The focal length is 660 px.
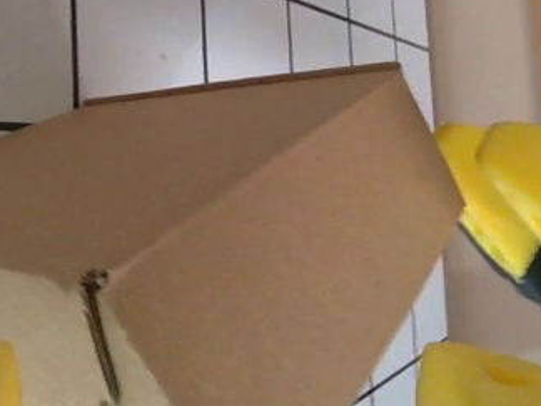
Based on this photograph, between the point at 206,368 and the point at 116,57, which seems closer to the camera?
the point at 206,368

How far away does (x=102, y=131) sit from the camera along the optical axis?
223 mm

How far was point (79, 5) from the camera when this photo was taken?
0.296 metres

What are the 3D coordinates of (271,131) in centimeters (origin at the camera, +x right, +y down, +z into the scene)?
(0.0, -1.9, 17.1)

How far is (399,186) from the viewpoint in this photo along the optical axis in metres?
0.193

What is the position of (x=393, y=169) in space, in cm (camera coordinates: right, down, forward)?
(3.4, -1.0, 19.1)

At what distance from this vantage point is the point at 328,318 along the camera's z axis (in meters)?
0.152

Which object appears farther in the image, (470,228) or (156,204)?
(470,228)

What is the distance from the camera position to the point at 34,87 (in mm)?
275

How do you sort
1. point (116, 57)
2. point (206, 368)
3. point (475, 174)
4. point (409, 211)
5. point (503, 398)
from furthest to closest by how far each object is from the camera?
point (116, 57)
point (475, 174)
point (409, 211)
point (206, 368)
point (503, 398)

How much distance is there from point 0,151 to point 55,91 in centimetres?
6.5

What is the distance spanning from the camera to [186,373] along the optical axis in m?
0.114

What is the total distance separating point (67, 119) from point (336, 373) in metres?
0.168

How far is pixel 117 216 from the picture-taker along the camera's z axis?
0.428 ft

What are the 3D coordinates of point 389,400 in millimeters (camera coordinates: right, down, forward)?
(99, 165, 591)

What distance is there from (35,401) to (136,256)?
40 millimetres

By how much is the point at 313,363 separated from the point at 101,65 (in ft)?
0.697

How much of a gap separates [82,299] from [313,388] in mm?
58

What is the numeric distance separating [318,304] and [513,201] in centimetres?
8.6

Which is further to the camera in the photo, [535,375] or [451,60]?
[451,60]

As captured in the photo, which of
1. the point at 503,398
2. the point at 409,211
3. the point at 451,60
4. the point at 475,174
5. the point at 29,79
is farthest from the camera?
the point at 451,60

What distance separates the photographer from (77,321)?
0.353 ft

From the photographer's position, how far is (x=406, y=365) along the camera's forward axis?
2.056 ft
